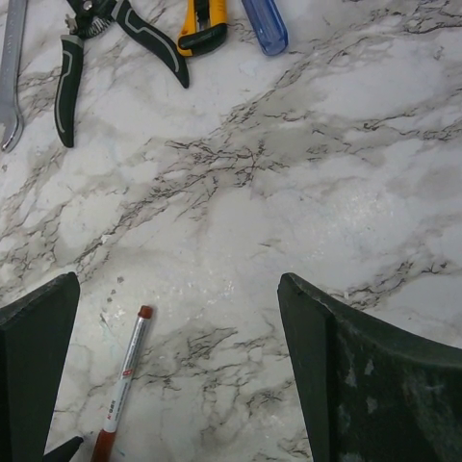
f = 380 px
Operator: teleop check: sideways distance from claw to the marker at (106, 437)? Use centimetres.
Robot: 6.1 centimetres to the left
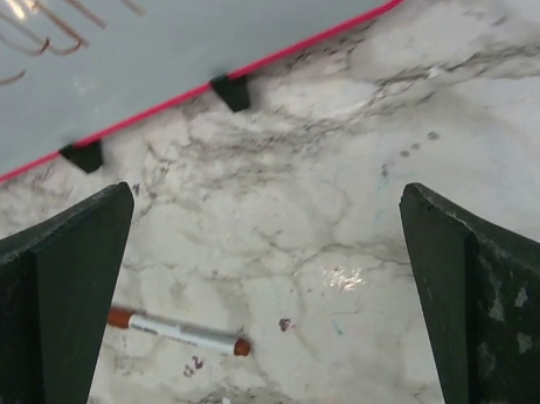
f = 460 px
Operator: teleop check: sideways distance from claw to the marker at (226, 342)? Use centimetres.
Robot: 3.4 centimetres to the left
